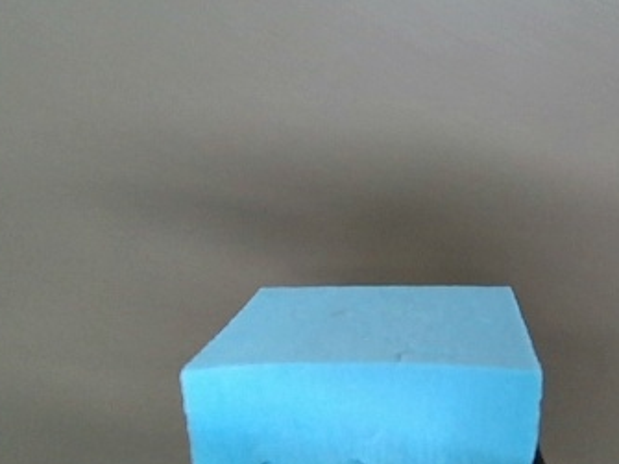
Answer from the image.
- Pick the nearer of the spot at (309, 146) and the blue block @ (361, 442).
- The blue block @ (361, 442).
